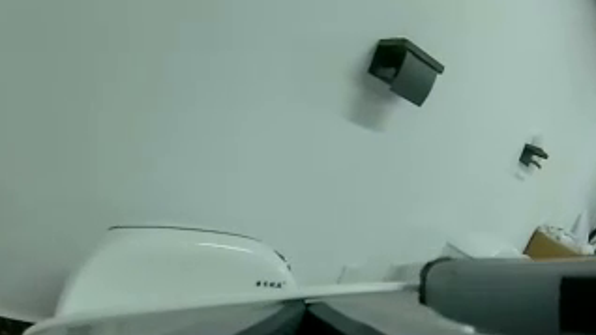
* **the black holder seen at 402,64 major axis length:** 0.178 metres
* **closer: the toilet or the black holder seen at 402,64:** The toilet
